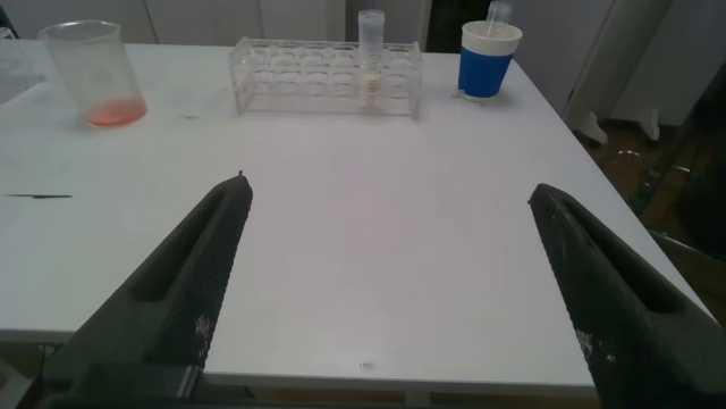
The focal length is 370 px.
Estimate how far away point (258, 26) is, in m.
1.310
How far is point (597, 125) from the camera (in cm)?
168.5
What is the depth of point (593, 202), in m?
0.365
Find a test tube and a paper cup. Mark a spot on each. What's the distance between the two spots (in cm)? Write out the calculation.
Test tube: pixel (369, 21), depth ≈ 42.9 cm
Paper cup: pixel (488, 52), depth ≈ 47.5 cm
Difference across the image ≈ 15.7 cm
Depth difference = 47.5 − 42.9 = 4.6 cm
Straight-line distance = √(difference across the image² + depth difference²) = √(15.7² + 4.6²) = 16.4 cm
